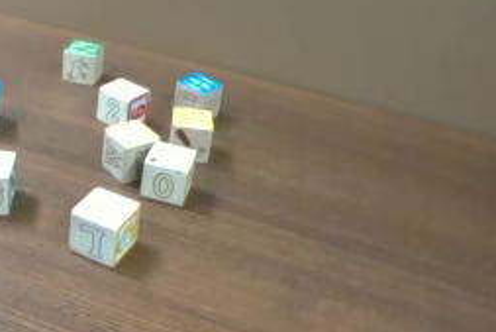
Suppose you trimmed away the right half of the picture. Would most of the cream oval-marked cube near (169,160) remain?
Yes.
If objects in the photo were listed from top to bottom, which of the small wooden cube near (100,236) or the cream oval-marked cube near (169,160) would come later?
The small wooden cube.
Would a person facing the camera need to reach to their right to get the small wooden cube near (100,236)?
Yes.
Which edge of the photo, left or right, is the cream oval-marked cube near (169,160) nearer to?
Left.
